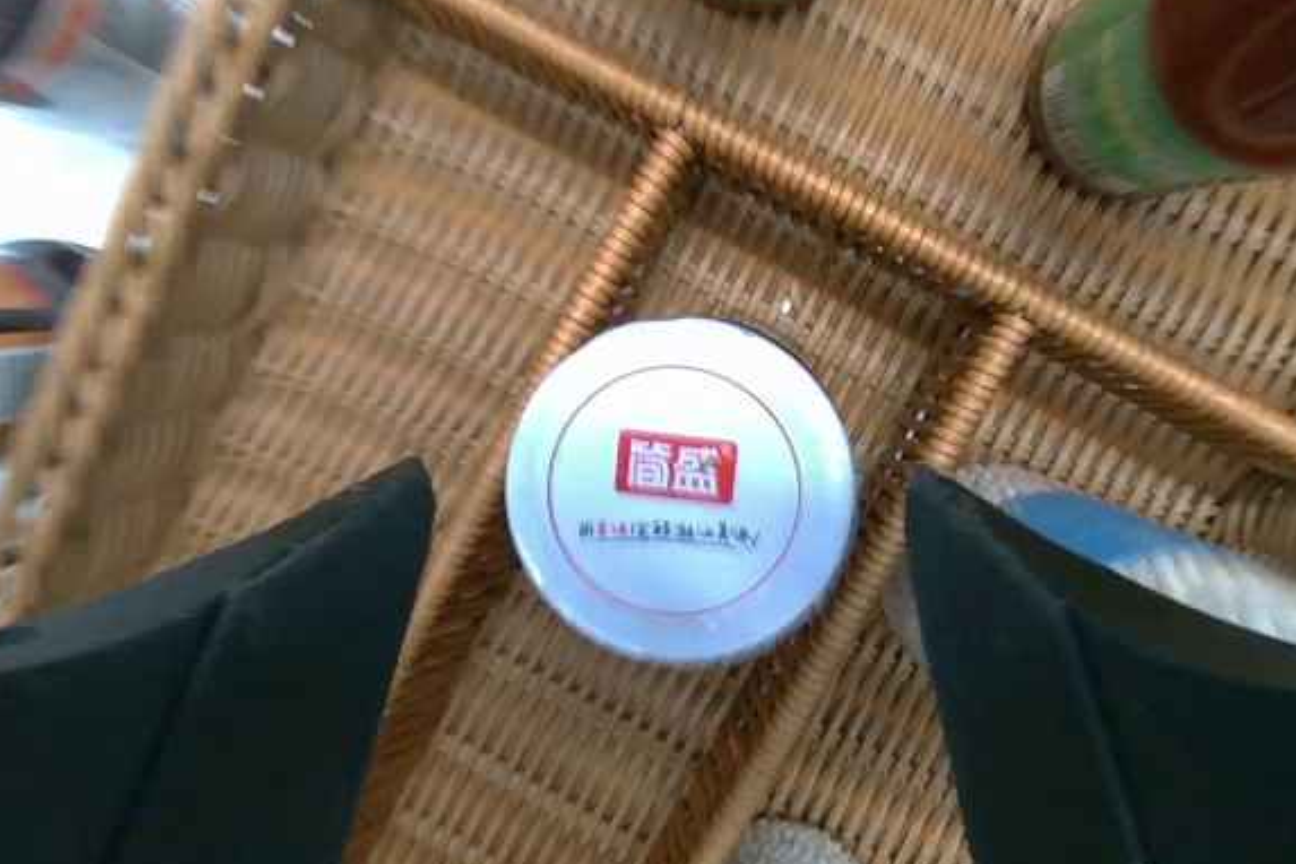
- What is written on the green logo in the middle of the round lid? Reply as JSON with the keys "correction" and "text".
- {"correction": "The logo on the lid is red, not green.", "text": "简盛"}
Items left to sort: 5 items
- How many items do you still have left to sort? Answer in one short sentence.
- I have 5 items left to sort.
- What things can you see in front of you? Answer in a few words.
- Woven basket with dividers, white-lidded jar, green-labelled bottle, partly hidden blue-and-white item, gripper fingers.
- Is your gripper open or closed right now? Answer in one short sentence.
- My gripper is open.
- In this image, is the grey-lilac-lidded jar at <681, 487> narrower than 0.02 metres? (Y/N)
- N
